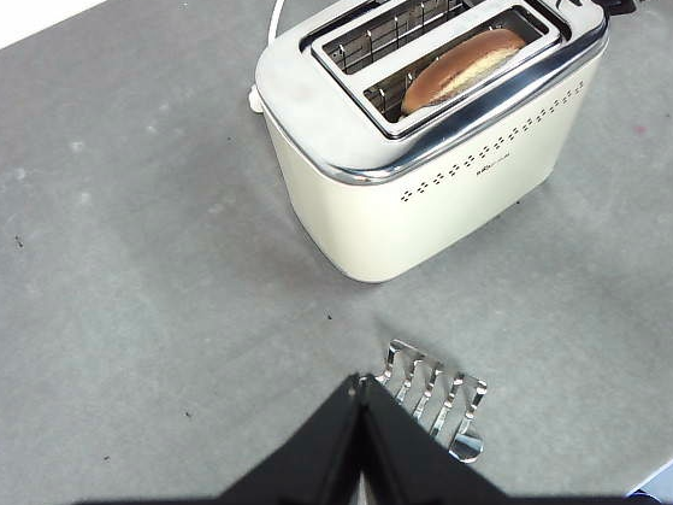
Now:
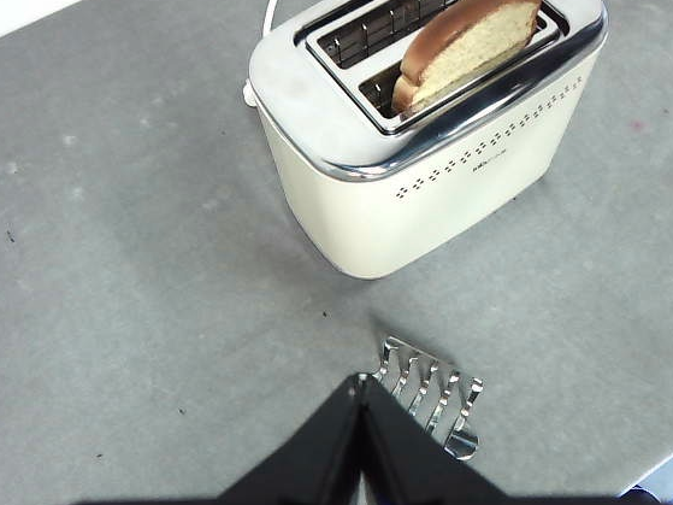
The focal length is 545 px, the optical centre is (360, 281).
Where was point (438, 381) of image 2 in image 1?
[443, 384]
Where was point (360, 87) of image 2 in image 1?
[365, 92]
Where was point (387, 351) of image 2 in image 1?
[391, 354]
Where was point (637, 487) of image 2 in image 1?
[640, 492]
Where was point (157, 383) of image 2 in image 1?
[163, 386]
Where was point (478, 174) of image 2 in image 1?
[482, 177]
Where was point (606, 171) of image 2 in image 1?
[608, 175]
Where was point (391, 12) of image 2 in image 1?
[395, 19]
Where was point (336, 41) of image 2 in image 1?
[341, 47]
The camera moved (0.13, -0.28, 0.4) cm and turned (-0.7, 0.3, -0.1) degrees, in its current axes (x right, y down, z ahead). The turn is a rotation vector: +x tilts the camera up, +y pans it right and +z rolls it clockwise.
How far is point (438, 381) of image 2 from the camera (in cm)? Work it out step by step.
Same point in image 1: (443, 384)
Lens distortion: small
Without the rotation = (443, 384) rotated by (0.7, -0.3, 0.1) degrees = (440, 377)
Parallax in y = 377 - 381 = -4 px, too small to triangulate
Depth by eye ~ 46.9 cm
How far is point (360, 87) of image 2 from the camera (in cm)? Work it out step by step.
Same point in image 1: (365, 92)
Lens distortion: small
Without the rotation = (365, 92) rotated by (0.7, -0.3, 0.1) degrees = (362, 85)
Parallax in x = 362 - 360 = 2 px, too small to triangulate
Depth by eye ~ 37.0 cm
